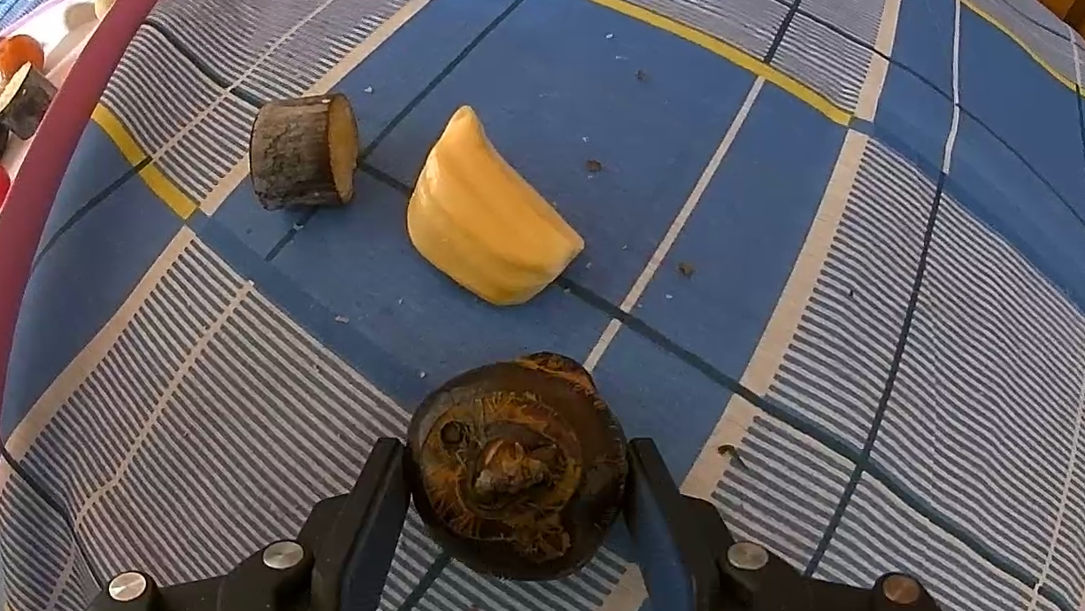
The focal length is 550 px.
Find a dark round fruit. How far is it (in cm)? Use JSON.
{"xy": [517, 467], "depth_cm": 9.8}
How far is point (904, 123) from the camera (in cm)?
15.6
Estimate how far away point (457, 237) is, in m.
0.13
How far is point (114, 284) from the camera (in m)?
0.15
